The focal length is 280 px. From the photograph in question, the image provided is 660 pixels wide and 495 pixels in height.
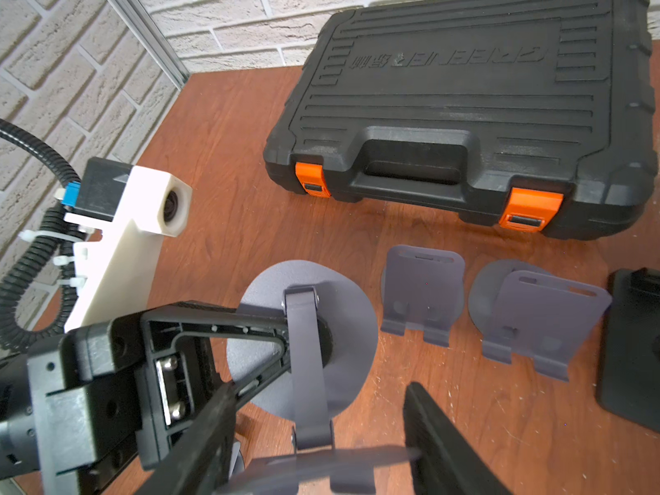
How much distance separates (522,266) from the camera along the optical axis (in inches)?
11.17

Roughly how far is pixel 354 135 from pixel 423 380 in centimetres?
24.6

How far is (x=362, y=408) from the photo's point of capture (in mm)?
274

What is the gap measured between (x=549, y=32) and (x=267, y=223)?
0.377 m

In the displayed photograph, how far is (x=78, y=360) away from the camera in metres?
0.118

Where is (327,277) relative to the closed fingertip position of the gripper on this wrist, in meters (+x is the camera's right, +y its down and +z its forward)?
(0.000, -0.033, 0.067)

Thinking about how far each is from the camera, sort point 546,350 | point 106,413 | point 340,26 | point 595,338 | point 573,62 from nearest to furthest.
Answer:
1. point 106,413
2. point 546,350
3. point 595,338
4. point 573,62
5. point 340,26

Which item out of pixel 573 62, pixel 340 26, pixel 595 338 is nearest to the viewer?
pixel 595 338

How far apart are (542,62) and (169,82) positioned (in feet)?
2.409

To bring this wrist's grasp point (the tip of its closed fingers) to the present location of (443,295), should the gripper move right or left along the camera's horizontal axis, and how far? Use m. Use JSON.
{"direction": "right", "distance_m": 0.096}

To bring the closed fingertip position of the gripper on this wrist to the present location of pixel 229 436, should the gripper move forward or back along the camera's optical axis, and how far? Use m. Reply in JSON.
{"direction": "back", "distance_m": 0.025}

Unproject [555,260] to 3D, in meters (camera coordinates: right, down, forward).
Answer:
(0.221, 0.011, 0.279)

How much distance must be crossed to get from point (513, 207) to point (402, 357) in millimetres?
166

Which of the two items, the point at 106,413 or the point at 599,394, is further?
the point at 599,394

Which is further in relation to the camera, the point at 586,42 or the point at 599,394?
the point at 586,42

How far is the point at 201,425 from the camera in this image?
0.237 feet

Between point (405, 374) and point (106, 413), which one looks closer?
point (106, 413)

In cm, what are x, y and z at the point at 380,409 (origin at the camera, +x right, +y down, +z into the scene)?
(4.8, 14.4, 26.9)

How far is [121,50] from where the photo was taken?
0.556m

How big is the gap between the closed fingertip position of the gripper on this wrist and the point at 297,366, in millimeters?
36

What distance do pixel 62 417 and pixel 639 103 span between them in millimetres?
422

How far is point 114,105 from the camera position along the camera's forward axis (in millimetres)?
567

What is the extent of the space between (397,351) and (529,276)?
138 mm

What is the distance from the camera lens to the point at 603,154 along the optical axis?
0.748 ft

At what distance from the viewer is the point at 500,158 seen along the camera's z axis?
252 millimetres

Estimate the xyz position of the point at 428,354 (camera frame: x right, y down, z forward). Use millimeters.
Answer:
(96, 97, 277)

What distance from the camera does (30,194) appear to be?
1.538 ft
